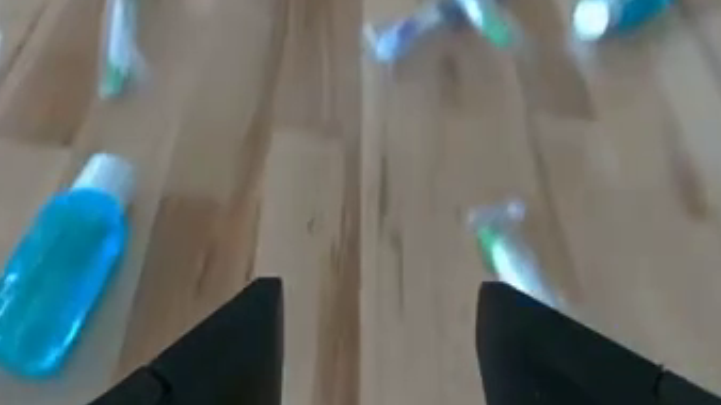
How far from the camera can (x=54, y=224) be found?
0.843 ft

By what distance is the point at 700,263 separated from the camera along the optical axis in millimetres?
338

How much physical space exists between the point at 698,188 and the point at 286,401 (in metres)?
0.253

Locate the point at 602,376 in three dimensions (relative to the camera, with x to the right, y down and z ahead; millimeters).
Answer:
(25, 18, 75)

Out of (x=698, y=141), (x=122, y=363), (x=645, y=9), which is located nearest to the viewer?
(x=122, y=363)

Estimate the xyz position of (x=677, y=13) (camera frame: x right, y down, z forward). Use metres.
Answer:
(0.225, -0.135, 0.507)

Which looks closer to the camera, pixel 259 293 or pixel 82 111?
pixel 259 293

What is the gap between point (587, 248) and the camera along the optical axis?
1.084ft

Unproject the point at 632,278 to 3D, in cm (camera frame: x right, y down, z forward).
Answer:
(12.4, 3.5, 32.4)

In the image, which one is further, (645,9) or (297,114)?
(645,9)

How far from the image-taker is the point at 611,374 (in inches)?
2.94

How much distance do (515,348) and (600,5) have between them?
405mm

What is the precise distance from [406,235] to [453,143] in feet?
0.233

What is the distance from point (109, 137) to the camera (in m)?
0.320

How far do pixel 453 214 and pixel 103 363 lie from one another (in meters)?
0.168

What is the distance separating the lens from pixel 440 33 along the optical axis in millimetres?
430

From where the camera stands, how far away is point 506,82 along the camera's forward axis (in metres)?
0.409

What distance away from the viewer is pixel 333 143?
34.5 centimetres

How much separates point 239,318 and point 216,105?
27.3cm

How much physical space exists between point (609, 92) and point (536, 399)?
370 mm

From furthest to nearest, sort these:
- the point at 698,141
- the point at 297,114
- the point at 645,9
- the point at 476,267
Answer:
the point at 645,9 > the point at 698,141 > the point at 297,114 > the point at 476,267

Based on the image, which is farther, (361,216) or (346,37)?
(346,37)

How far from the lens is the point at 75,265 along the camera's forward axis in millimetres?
251
